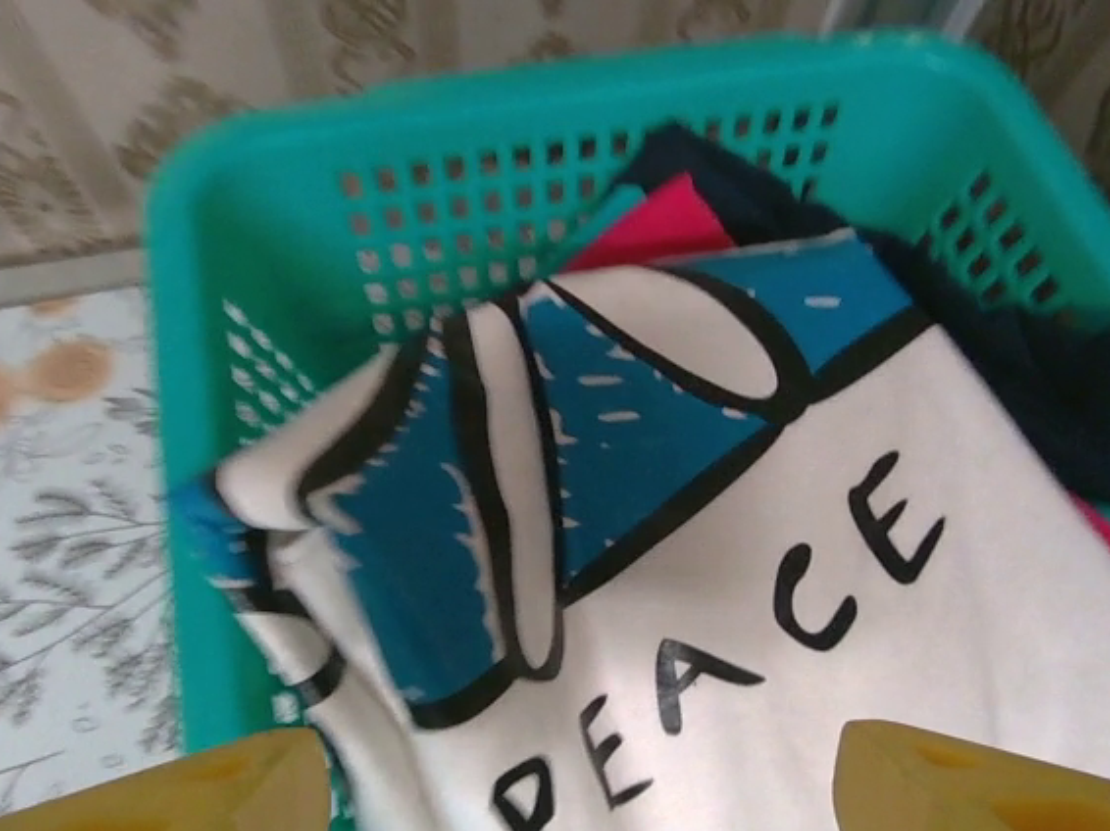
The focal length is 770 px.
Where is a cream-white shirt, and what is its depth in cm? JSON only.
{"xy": [863, 647], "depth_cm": 17.4}
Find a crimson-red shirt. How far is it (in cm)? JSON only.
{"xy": [655, 212], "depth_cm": 23.4}
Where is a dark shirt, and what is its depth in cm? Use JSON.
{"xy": [1087, 383], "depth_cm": 19.9}
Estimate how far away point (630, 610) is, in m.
0.180
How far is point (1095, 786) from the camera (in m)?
0.071
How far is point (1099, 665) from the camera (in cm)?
17.5
